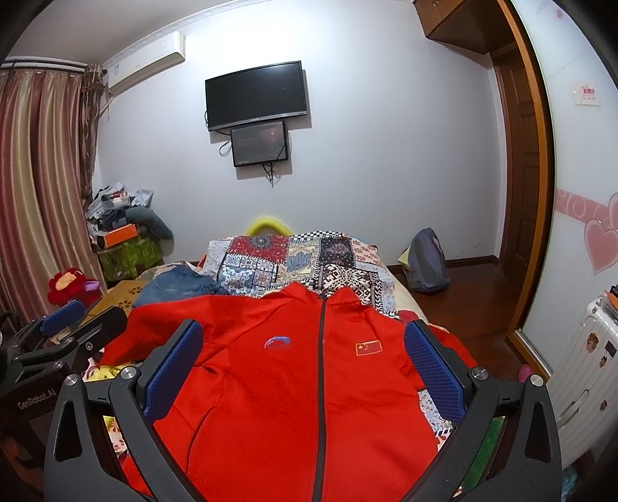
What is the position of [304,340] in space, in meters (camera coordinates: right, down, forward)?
(0.007, 0.192, 0.512)

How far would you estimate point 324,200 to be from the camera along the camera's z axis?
1691 mm

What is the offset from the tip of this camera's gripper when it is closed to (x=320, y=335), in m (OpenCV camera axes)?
(0.044, 0.149, 0.398)

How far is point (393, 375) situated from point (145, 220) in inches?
74.51

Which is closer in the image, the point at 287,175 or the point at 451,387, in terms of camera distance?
the point at 451,387

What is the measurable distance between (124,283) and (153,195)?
3.381 ft

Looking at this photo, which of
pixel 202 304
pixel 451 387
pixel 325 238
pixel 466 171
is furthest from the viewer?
pixel 466 171

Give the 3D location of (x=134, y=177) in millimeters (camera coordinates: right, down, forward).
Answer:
(-1484, -703, 1660)

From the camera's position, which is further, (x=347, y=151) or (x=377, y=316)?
(x=347, y=151)

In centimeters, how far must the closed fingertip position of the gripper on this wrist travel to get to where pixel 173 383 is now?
7.7

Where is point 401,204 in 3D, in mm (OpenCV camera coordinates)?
(765, -392, 1661)

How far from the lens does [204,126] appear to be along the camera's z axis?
1509 millimetres

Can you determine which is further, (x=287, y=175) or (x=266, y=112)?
(x=287, y=175)

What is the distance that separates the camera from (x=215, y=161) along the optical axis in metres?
1.616

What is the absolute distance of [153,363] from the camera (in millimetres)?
71

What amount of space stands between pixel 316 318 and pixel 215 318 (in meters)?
0.248

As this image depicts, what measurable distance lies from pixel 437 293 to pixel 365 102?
1461 mm

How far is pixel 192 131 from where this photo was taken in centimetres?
152.4

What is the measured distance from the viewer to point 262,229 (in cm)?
177.5

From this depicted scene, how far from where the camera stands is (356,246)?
1.016 m

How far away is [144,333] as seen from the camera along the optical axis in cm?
47.6

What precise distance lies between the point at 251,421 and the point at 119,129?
2467mm

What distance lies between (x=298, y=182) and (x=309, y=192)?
105mm

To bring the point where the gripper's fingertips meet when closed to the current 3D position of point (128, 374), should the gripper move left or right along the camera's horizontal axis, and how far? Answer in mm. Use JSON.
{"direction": "left", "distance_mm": 63}

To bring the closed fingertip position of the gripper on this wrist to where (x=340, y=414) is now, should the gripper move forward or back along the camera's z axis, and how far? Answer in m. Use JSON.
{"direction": "forward", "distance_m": 0.167}

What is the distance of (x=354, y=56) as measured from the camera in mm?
1252

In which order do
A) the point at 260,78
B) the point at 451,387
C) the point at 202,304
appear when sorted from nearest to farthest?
the point at 451,387 < the point at 202,304 < the point at 260,78
